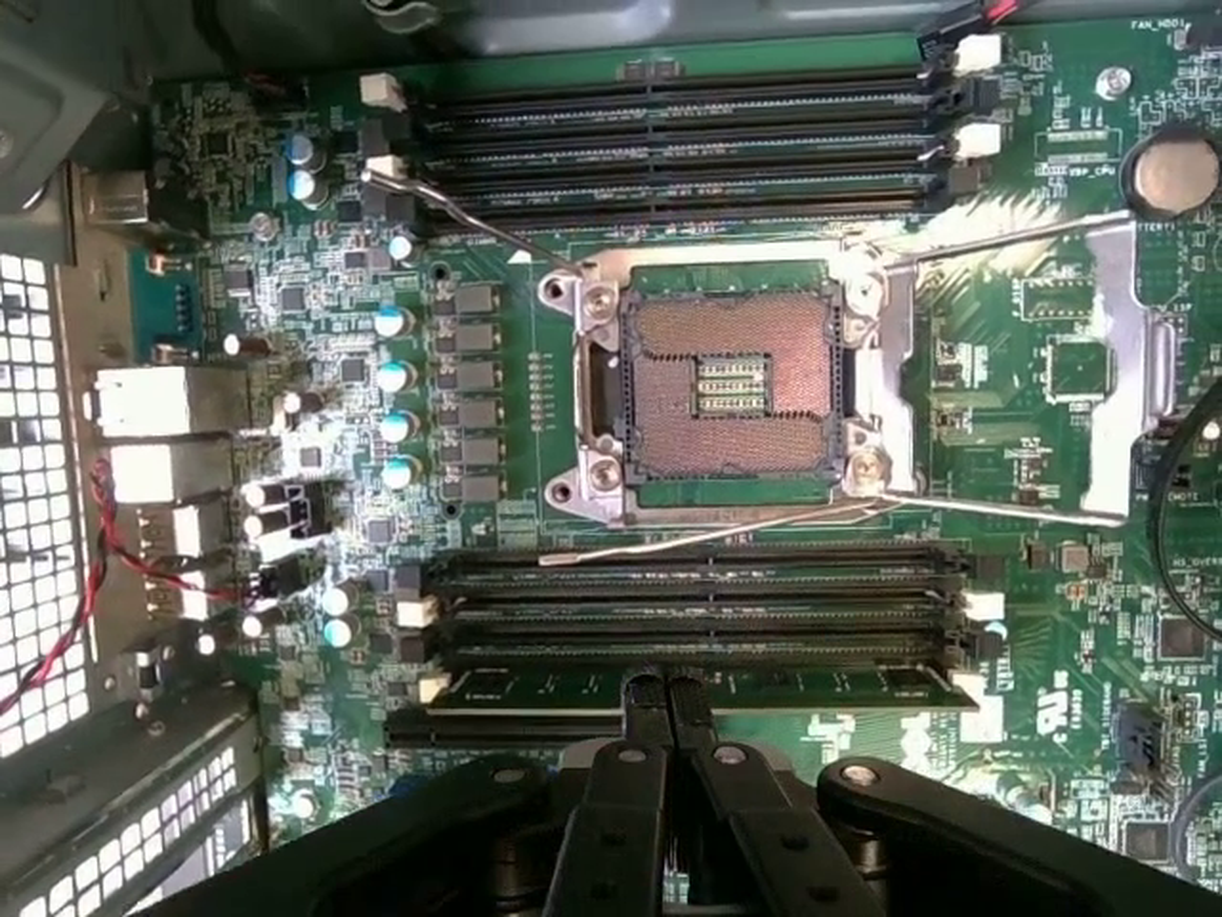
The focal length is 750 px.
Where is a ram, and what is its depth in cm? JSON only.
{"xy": [802, 681], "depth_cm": 19.3}
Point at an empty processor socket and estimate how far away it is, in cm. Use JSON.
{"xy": [726, 383], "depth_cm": 20.4}
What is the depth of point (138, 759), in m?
0.187
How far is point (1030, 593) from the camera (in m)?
0.204
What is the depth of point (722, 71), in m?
0.197
